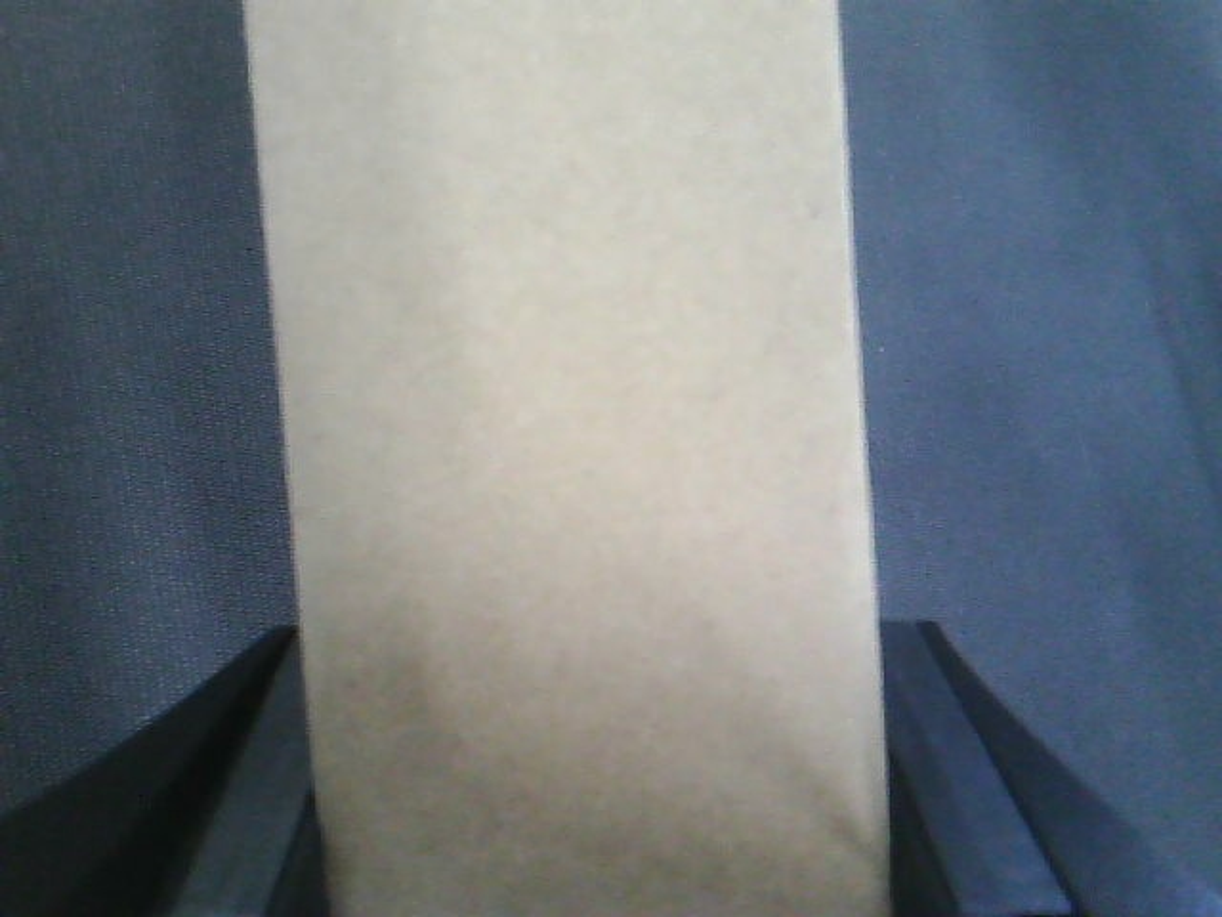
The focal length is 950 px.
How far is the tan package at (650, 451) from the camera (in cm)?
7.8
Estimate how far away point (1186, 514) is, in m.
0.434
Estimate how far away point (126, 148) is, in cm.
28.1
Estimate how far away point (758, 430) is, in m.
0.078
